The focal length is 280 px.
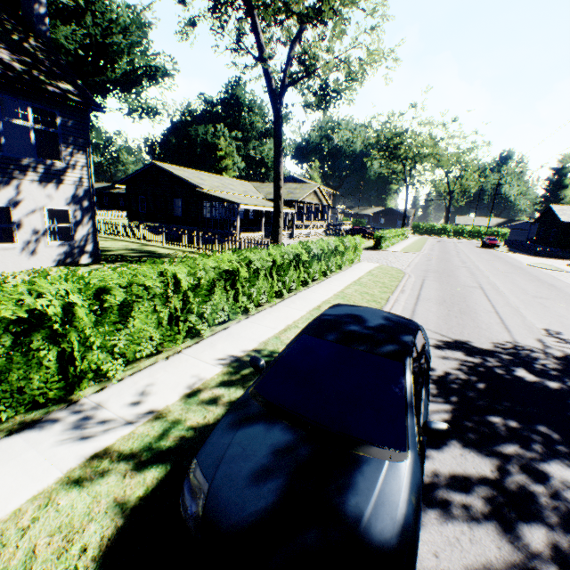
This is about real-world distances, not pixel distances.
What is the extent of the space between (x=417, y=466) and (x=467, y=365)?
196 inches

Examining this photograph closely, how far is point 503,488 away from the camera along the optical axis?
344 centimetres

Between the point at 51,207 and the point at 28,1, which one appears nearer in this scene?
the point at 51,207

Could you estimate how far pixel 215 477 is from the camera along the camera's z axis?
2.28m

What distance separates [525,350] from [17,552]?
9938 millimetres

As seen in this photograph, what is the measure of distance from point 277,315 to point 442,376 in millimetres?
4359

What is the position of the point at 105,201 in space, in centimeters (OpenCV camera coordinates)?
(-3690, -1712, 5859)

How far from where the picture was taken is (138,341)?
505 centimetres

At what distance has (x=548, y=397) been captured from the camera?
212 inches

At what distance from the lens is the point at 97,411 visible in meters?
4.05

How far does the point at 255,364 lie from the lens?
348 cm

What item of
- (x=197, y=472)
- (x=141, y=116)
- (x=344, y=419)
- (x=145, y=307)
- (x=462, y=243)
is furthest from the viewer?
(x=462, y=243)

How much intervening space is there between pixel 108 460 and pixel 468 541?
394 cm

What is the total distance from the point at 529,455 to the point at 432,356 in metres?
2.84

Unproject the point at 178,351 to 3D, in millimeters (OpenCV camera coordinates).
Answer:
(-2200, 1371, 5891)

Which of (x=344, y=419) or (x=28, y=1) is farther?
(x=28, y=1)

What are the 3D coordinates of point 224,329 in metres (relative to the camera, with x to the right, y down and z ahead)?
(-1.51, 1.10, 7.14)

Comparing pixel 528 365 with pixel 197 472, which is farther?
pixel 528 365

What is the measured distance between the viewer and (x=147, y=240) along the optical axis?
21.8 meters

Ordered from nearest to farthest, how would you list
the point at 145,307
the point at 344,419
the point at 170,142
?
the point at 344,419, the point at 145,307, the point at 170,142

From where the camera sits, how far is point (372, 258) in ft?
73.5

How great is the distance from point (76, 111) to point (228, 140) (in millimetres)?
51488

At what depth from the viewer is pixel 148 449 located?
3.49 metres
